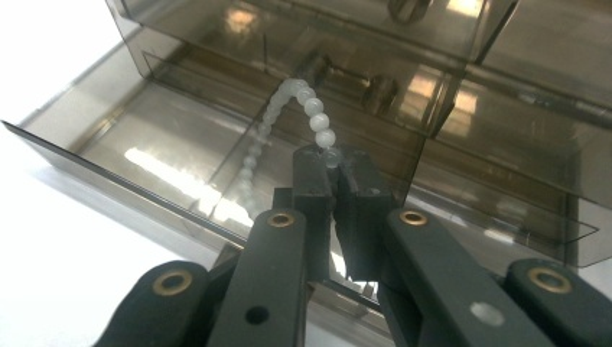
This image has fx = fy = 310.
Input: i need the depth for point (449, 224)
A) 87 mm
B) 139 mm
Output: B) 139 mm
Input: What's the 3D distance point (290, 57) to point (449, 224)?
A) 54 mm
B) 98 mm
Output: B) 98 mm
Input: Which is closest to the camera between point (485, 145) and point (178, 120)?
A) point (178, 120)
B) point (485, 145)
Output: B) point (485, 145)
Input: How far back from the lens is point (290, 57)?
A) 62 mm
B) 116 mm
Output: B) 116 mm
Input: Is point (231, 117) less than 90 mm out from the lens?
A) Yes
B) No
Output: B) No
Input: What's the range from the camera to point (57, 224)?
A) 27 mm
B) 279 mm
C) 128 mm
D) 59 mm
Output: C) 128 mm
